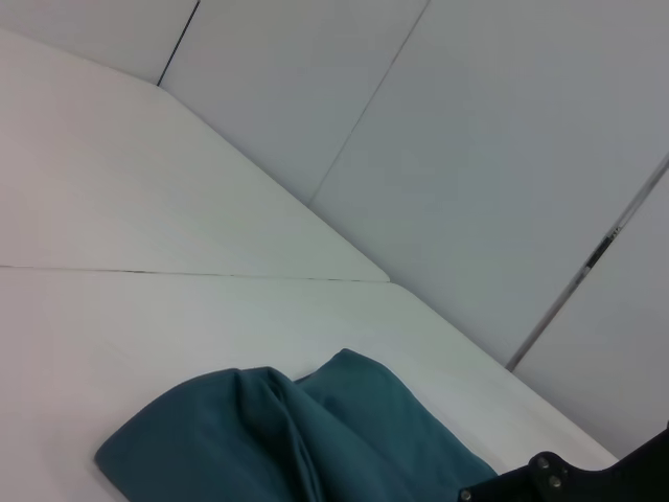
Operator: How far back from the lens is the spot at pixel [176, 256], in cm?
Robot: 55.4cm.
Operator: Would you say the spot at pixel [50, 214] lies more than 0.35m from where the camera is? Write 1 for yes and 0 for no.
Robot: 1
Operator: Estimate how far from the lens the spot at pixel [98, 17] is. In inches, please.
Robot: 38.6in.
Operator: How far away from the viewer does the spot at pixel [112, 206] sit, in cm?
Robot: 57.5cm.
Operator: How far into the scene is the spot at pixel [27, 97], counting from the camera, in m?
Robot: 0.704m.
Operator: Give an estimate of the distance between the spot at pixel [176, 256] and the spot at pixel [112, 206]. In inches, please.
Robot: 3.1in.
